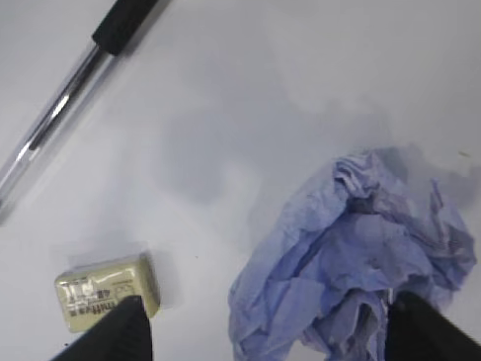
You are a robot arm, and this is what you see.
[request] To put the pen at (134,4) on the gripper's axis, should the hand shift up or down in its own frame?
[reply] up
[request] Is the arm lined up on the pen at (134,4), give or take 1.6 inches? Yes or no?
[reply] No.
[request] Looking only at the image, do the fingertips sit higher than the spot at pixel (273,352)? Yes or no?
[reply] Yes.
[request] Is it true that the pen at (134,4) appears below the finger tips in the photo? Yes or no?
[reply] No.
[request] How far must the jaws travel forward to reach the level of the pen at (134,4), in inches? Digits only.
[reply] 2.8
